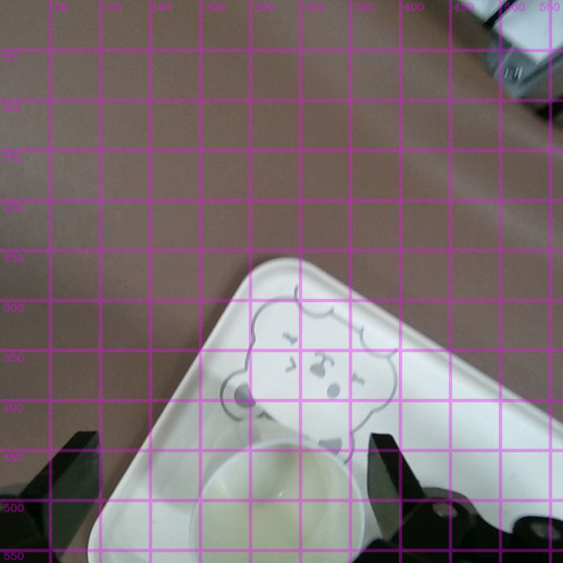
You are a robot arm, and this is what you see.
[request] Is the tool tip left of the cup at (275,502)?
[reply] Yep.
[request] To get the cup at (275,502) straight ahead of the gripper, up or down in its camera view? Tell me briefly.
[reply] Shift down, then it points at the cup at (275,502).
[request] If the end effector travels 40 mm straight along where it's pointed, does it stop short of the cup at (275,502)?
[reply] Yep.
